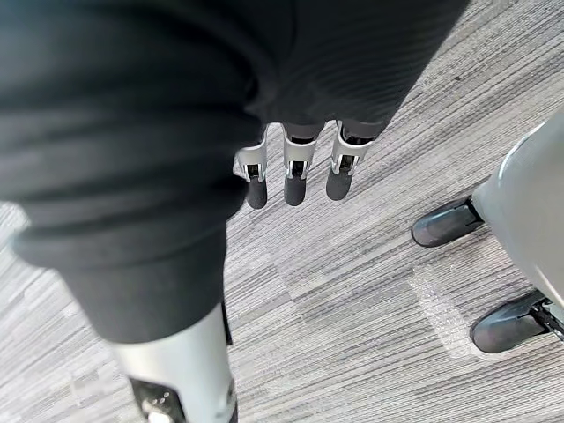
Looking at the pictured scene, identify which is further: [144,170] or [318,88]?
[318,88]

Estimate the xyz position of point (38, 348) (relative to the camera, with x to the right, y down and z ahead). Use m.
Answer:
(-0.992, 0.528, 1.111)

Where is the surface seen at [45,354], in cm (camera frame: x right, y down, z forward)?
(-94.2, 54.2, 108.9)

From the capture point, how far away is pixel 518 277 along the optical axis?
1.626 ft

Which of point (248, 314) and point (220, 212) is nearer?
point (220, 212)

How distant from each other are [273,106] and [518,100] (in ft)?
2.002

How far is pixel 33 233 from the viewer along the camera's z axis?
0.053m

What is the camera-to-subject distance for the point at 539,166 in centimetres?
16.6

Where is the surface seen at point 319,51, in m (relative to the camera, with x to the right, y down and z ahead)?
(0.011, -0.042, 0.066)

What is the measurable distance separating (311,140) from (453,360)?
0.605m

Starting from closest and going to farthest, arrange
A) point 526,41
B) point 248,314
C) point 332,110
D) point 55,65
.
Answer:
point 55,65 < point 332,110 < point 526,41 < point 248,314

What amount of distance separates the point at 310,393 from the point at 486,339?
39.2 centimetres

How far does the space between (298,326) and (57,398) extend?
111.0 cm

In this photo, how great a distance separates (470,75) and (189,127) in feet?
2.105

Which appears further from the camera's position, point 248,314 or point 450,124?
point 248,314

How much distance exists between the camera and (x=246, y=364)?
71.2 cm

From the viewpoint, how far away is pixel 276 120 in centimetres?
9.6

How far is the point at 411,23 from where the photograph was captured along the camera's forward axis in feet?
0.210

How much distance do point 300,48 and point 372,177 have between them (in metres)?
0.552

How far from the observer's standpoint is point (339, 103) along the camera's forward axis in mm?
89

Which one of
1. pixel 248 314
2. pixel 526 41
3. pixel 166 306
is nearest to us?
pixel 166 306

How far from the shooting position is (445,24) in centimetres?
6.8

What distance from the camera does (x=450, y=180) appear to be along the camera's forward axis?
0.519m
